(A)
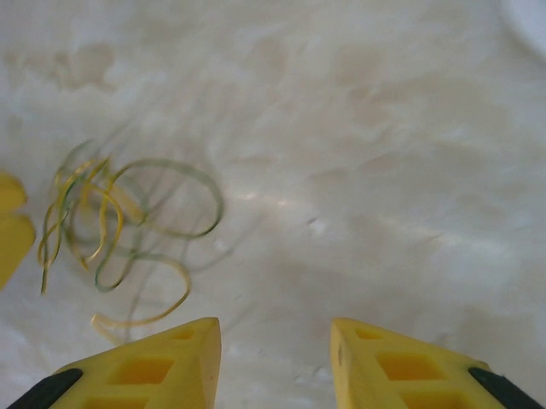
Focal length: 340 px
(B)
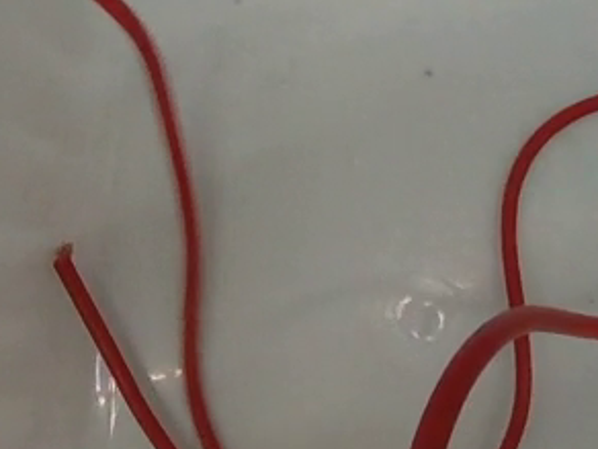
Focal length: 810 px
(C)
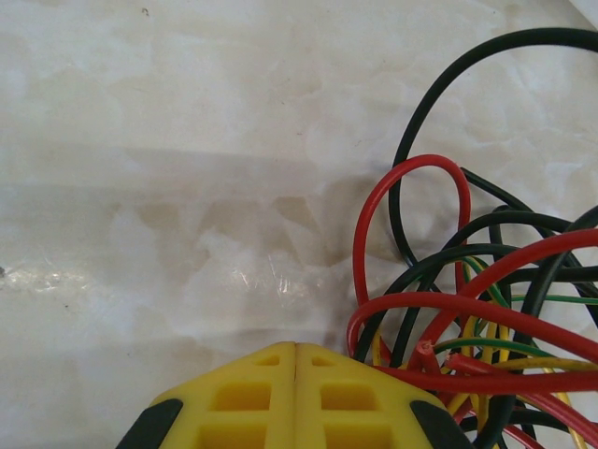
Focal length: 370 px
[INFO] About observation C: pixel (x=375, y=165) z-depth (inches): 4.6
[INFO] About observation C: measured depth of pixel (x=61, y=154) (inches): 3.4
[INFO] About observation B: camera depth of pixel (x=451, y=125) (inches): 6.3
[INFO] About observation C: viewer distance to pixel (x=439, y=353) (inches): 3.6
